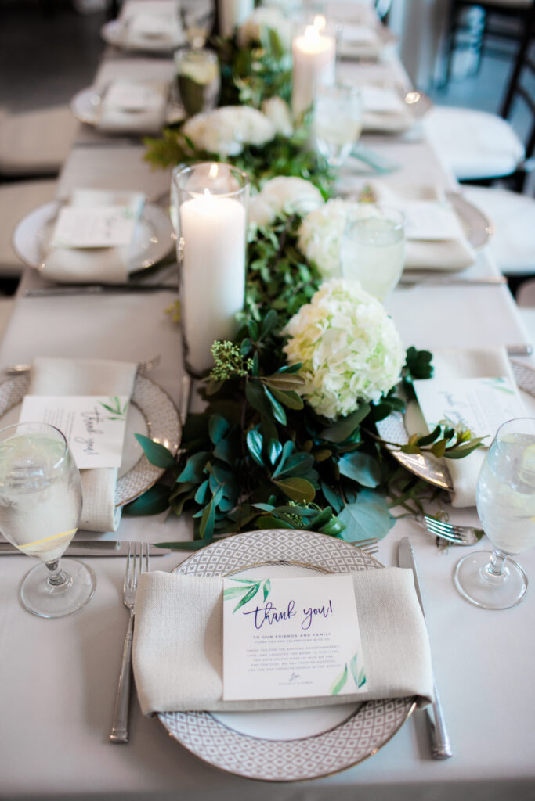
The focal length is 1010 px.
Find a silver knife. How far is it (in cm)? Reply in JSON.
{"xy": [436, 716], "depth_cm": 96.4}
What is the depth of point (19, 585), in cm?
108.2
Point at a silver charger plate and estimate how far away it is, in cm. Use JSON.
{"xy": [286, 728], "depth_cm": 92.7}
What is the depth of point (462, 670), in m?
1.013
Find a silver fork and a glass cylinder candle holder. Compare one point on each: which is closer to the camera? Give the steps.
Silver fork: at (126, 662), depth ≈ 99.6 cm
Glass cylinder candle holder: at (210, 255), depth ≈ 125.2 cm
Depths: 99.6 < 125.2
Closer: silver fork
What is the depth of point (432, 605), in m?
1.074
